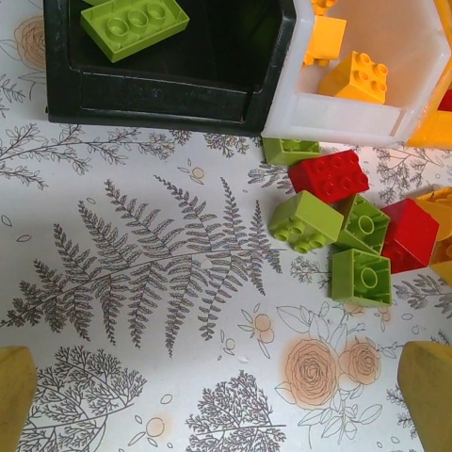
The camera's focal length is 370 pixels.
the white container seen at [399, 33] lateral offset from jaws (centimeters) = 13.3 to the right
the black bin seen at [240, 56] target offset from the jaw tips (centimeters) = 1.7 to the right / 6.8 up / 17.9 forward
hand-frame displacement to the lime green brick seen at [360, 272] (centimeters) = 9.3 to the right / 5.5 down / 12.6 forward
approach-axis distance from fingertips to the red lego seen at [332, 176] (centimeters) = 16.7
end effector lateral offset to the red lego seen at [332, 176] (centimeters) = 8.1 to the right
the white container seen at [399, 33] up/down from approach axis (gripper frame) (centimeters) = 8.3 up
